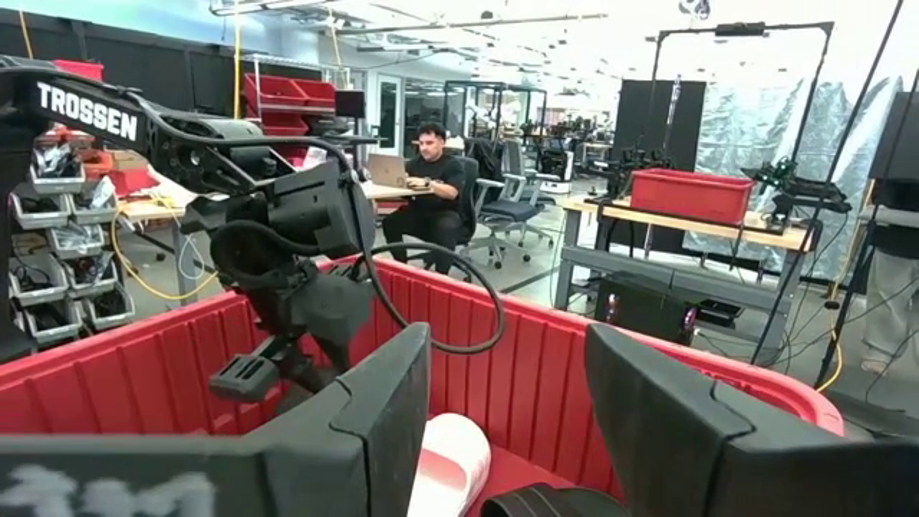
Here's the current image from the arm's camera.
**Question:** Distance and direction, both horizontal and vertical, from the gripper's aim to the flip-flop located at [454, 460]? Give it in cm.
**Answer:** 1.9 to the left, 30.7 down

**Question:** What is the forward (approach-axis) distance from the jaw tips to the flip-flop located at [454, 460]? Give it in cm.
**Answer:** 28.1

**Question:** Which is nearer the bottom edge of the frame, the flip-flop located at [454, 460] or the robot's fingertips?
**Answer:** the flip-flop located at [454, 460]

